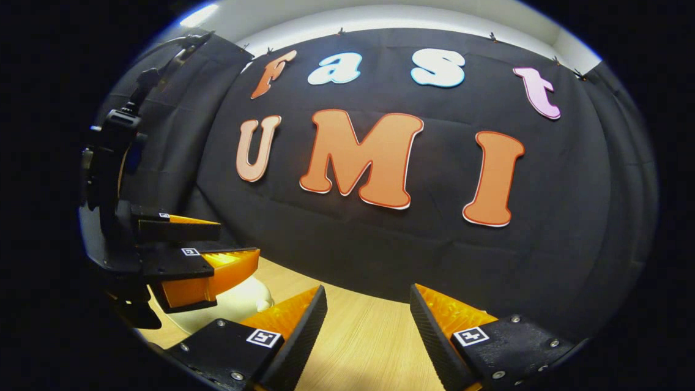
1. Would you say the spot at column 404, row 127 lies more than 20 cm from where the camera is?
yes
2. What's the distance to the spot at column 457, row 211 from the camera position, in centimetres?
approx. 45.5 cm
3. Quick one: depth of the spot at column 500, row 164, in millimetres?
approx. 408 mm
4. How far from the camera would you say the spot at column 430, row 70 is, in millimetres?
approx. 477 mm
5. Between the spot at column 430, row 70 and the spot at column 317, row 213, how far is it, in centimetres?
approx. 65.4 cm
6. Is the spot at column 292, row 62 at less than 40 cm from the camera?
no
